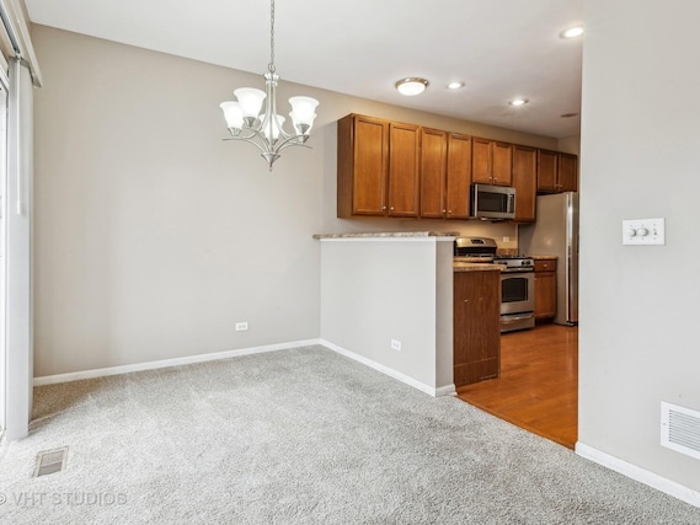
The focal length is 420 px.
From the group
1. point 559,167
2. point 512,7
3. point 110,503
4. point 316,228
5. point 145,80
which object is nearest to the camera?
point 110,503

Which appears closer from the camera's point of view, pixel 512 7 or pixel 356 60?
pixel 512 7

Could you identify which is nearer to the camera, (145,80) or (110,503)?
(110,503)

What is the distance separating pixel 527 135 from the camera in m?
6.16

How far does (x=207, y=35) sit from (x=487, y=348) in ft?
10.8

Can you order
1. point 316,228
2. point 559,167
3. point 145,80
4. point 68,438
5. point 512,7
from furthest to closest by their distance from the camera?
point 559,167
point 316,228
point 145,80
point 512,7
point 68,438

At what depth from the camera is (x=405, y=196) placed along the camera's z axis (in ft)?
15.3

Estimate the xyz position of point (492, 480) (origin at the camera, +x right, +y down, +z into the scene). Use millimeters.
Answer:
(647, 988, 1908)

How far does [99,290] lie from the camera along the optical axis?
3338mm

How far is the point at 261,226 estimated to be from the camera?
4.06 meters

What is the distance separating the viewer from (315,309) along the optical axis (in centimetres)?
443

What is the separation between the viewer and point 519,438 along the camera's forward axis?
2.33 m

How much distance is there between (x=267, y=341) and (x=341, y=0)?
9.72 feet

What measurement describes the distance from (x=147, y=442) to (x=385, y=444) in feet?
4.24

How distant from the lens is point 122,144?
3389 mm

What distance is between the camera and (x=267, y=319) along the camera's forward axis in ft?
13.5

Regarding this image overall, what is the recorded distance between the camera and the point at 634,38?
1.87 meters

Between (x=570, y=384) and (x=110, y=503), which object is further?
(x=570, y=384)

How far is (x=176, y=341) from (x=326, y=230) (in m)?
1.83

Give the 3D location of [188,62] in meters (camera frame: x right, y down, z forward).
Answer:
(-1.41, -1.76, 3.65)

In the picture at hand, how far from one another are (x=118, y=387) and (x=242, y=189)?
196cm

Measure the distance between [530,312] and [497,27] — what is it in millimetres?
3507

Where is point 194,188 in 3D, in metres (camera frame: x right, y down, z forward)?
(-1.37, -0.65, 3.69)
